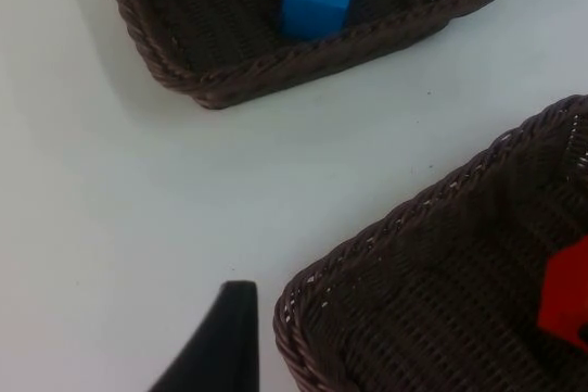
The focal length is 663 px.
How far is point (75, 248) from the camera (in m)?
0.457
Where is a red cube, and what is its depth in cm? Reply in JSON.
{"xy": [578, 292], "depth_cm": 39.1}
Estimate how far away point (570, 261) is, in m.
0.413
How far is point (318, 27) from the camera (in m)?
0.527
